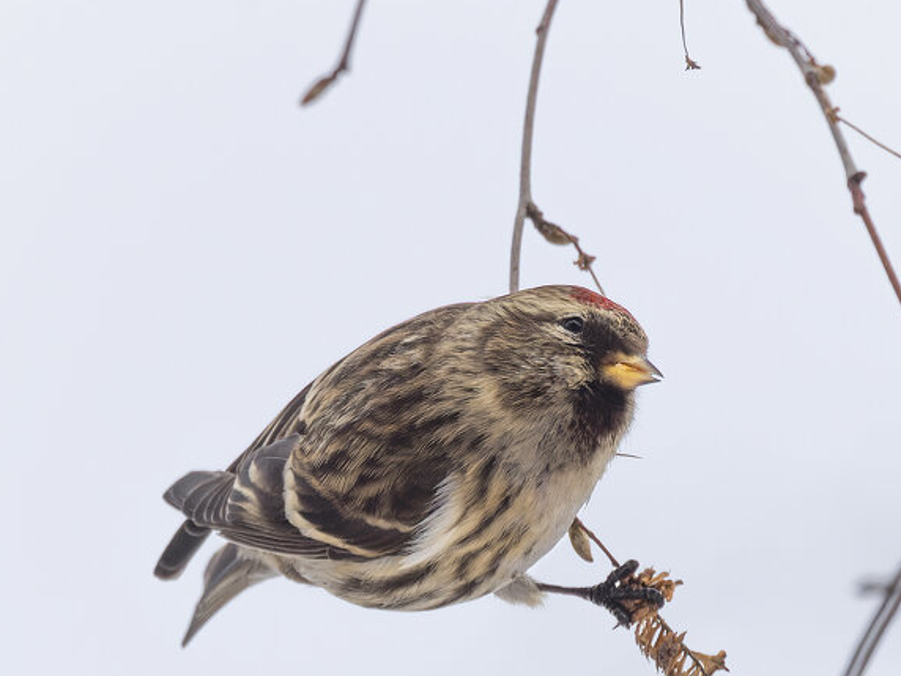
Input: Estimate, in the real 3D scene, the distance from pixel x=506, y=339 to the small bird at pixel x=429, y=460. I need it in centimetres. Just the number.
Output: 2.7
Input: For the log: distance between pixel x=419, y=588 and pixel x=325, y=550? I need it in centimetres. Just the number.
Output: 1.9
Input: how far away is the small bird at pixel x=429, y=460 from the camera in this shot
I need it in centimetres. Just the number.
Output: 38.9
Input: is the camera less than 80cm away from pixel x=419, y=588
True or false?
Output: True.
